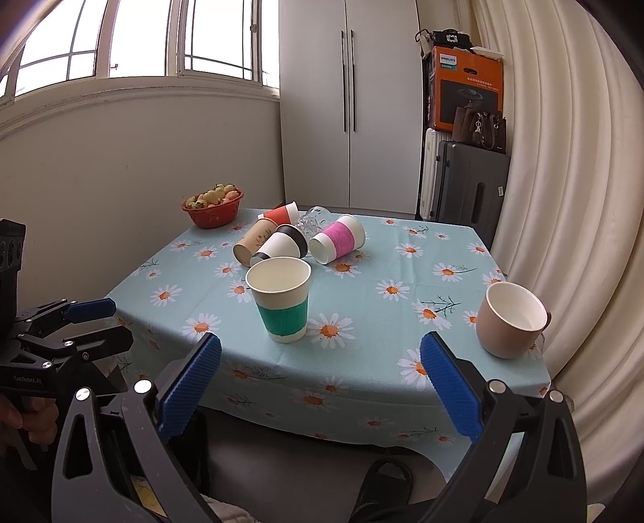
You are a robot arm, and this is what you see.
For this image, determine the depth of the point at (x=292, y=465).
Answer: around 46.2 cm
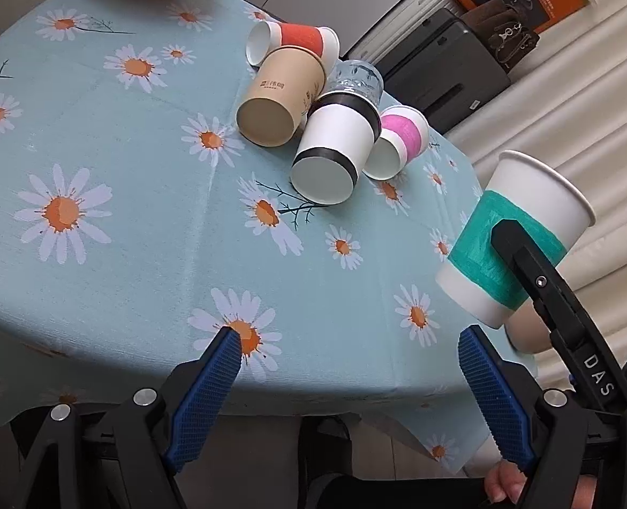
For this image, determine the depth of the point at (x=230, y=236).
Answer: around 22.0 cm
